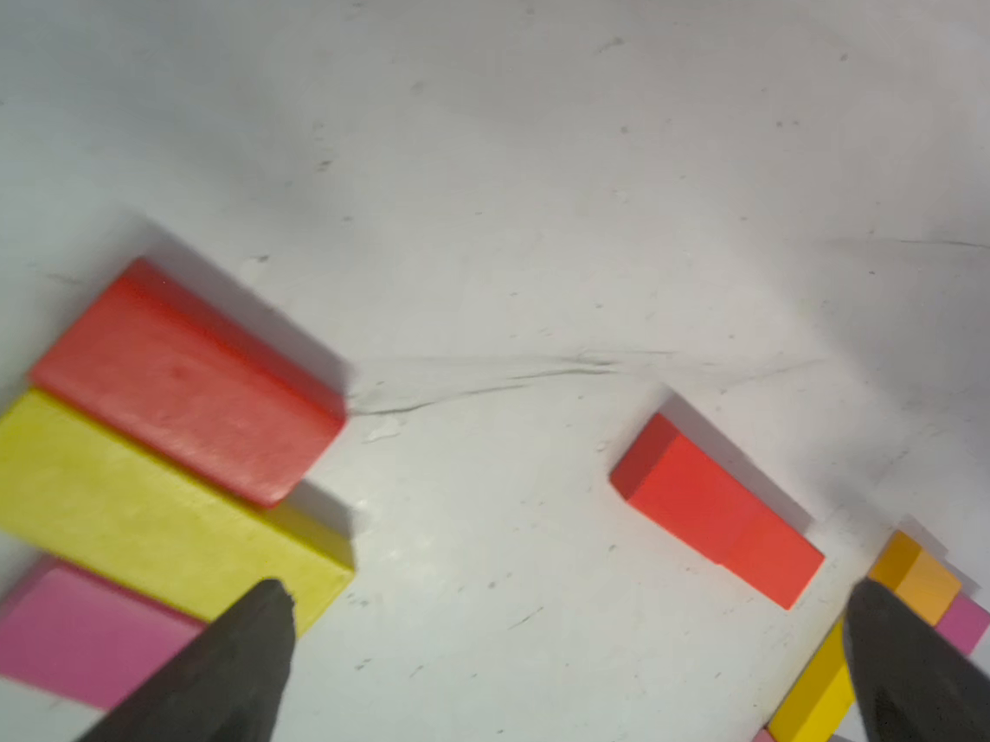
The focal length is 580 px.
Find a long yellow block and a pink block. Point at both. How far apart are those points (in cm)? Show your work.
Long yellow block: at (817, 704), depth ~ 29.4 cm
Pink block: at (73, 635), depth ~ 13.8 cm
Offset across the image ~ 27.0 cm
Depth offset = 29.4 - 13.8 = 15.6 cm
Distance = sqrt(offset across the image**2 + depth offset**2) = sqrt(27.0**2 + 15.6**2) = 31.2 cm
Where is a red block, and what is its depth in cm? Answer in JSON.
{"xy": [153, 365], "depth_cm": 13.1}
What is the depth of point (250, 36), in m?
0.133
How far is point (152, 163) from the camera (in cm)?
13.2
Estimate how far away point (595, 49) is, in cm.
16.8
